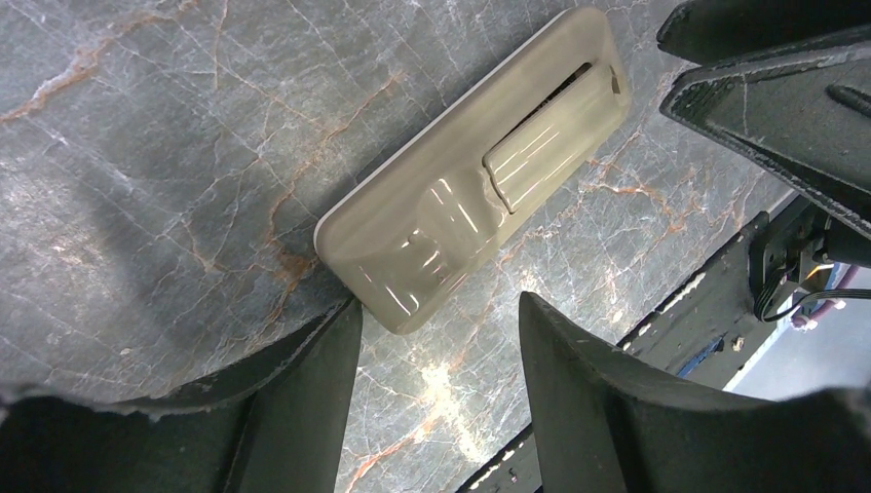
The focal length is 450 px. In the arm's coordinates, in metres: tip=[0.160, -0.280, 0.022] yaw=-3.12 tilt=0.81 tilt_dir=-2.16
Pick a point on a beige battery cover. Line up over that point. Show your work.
Beige battery cover: at (421, 223)
Spot straight below the gripper: (436, 303)
Gap right in the image ≈ -0.008 m
Gap up in the image ≈ 0.028 m
Image right, in the arm's axes = (cos(yaw), sin(yaw)) = (cos(-3.12), sin(-3.12)) = (-1.000, -0.022)
Image up, in the arm's axes = (-sin(yaw), cos(yaw)) = (0.022, -1.000)
Move = gap right × image right + gap up × image up = -0.008 × (-1.000, -0.022) + 0.028 × (0.022, -1.000) = (0.009, -0.028) m
New position = tip + move = (0.160, -0.280) + (0.009, -0.028) = (0.169, -0.308) m
Length of the move = √(0.009² + (-0.028)²) = 0.029 m
Lined up before moving (within 0.02 m)? 0.029 ≥ 0.02, so no
